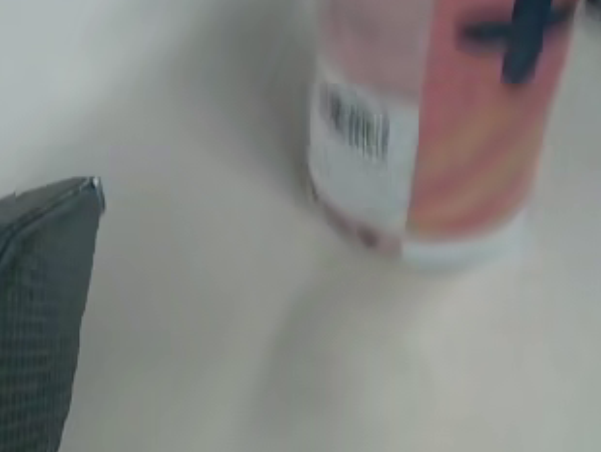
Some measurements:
Prompt: What depth does the camera see the surface at x=543, y=437 at? A rough figure will do.
Response: 17 cm

Prompt: What depth does the camera see the surface at x=214, y=371 at? A rough figure will do.
Response: 18 cm

Prompt: What depth does the camera see the surface at x=536, y=152 at? A rough figure will do.
Response: 19 cm

Prompt: What depth does the camera see the surface at x=472, y=352 at? A rough figure will do.
Response: 18 cm

Prompt: What depth does the camera see the surface at x=285, y=274 at? A rough figure will do.
Response: 20 cm

